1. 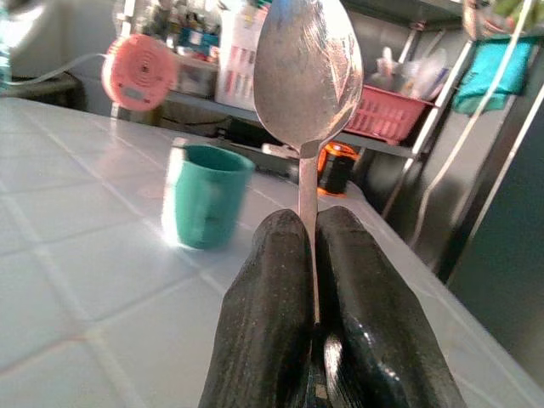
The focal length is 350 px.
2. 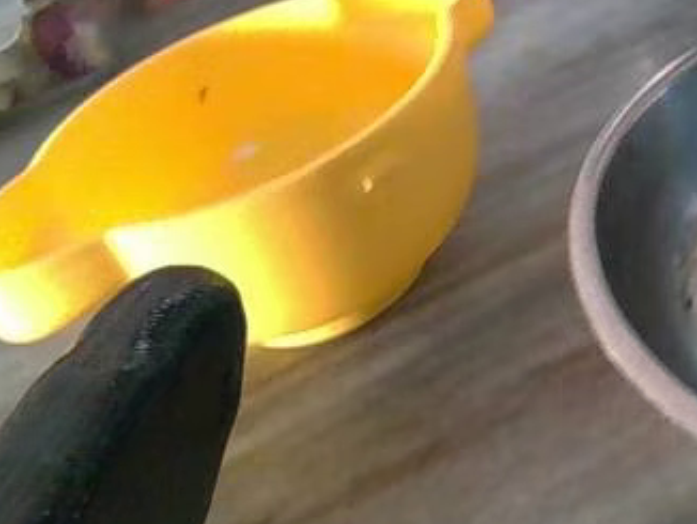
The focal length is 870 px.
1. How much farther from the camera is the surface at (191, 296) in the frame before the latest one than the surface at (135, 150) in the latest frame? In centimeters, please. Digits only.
5.1
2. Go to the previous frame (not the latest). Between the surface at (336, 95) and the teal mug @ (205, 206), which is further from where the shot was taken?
teal mug @ (205, 206)
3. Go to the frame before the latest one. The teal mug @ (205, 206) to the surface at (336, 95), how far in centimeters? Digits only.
22.7
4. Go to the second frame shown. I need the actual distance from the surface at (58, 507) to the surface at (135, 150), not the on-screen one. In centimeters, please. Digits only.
18.5
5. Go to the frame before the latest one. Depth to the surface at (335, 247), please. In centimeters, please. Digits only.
7.3
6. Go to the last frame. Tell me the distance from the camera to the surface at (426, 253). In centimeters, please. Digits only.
19.4
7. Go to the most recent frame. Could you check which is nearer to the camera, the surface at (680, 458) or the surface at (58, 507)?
surface at (58, 507)
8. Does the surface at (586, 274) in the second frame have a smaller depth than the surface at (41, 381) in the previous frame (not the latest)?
yes
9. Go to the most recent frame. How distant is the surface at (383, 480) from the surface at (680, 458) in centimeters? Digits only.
5.7
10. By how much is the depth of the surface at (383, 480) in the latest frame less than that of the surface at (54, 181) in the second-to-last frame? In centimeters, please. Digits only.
25.1
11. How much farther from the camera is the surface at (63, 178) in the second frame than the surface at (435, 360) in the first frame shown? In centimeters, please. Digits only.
16.6
